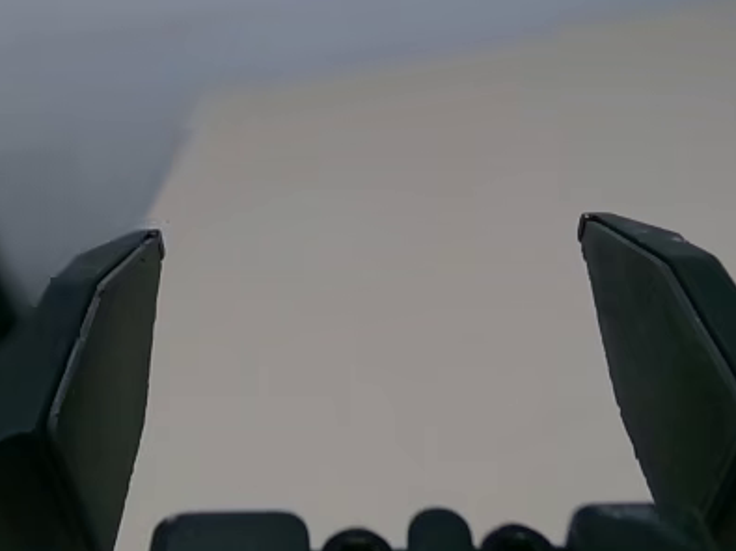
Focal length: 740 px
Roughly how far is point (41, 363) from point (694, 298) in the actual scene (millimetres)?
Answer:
86 mm.
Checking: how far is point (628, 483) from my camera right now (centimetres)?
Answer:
31.3 cm.
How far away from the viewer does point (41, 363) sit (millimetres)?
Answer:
92 mm.
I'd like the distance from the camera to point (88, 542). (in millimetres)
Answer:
95 mm.
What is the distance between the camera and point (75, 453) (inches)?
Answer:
3.5 in.
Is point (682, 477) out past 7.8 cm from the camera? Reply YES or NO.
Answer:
YES.
